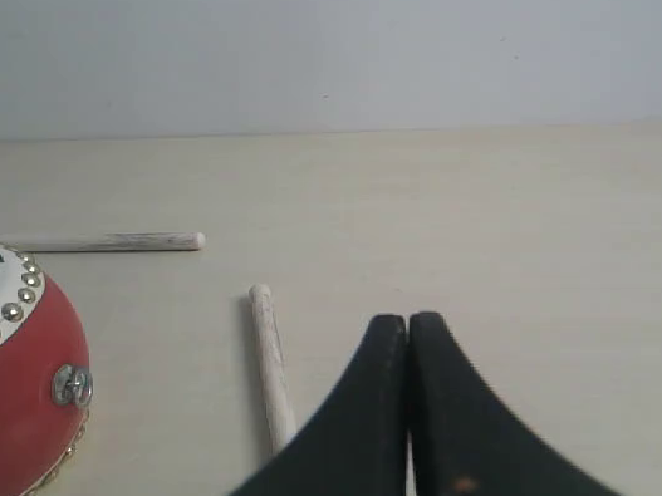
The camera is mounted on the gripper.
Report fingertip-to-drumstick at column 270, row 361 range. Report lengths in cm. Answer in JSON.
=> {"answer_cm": 29}
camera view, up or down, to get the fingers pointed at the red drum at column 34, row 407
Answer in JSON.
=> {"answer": "down"}
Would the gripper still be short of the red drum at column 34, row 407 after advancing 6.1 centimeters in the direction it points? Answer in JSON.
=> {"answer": true}
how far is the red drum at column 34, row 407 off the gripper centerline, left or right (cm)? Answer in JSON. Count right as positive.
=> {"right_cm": -17}
